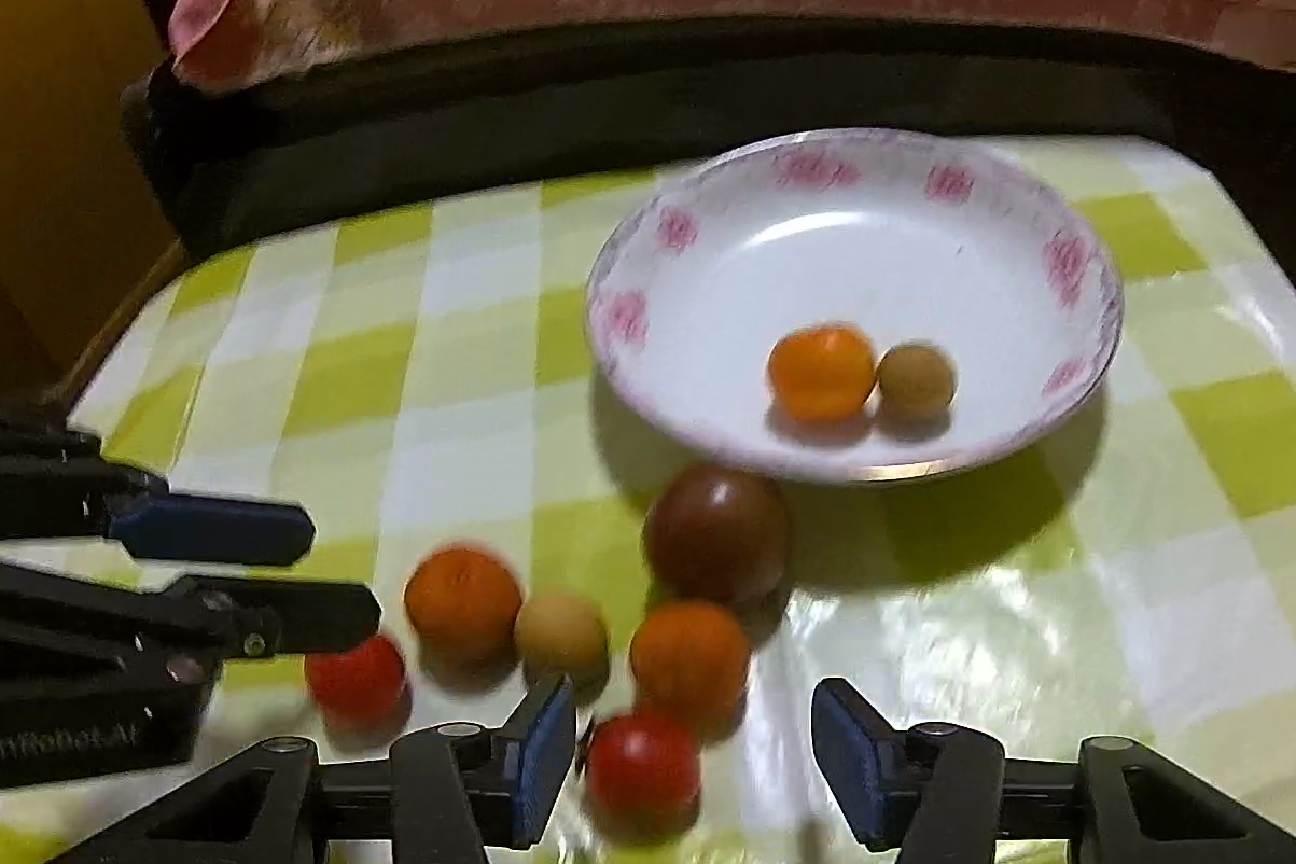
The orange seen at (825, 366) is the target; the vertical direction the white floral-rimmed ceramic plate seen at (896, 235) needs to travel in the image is down.
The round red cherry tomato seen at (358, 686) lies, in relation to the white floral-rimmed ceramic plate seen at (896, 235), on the left side of it in the image.
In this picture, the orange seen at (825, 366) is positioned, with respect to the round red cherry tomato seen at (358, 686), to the right.
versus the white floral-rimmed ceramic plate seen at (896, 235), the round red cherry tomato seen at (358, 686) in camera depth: closer
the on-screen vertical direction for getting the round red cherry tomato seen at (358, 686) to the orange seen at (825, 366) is up
